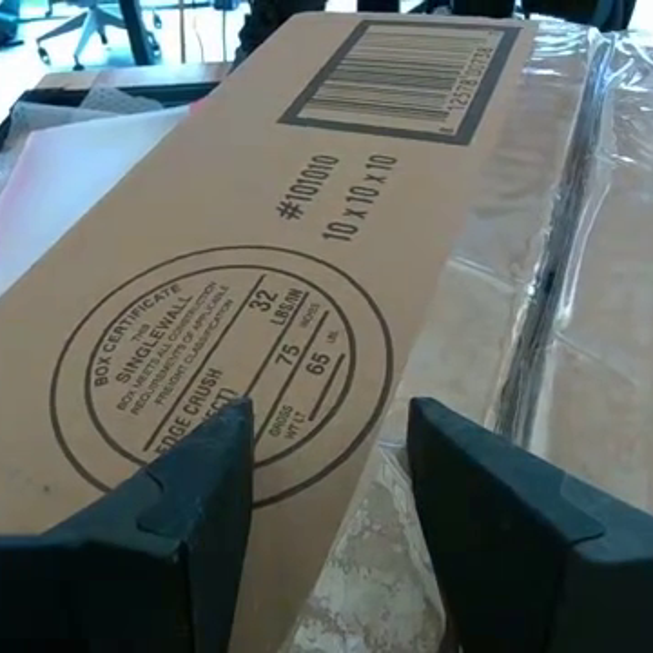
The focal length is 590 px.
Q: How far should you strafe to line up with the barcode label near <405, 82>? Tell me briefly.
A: Estimate: 4.1cm to the right.
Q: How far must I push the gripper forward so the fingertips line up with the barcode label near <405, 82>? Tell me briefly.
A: Estimated 14.2cm.
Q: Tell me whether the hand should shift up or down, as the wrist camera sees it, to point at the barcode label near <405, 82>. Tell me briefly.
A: Camera frame says up.
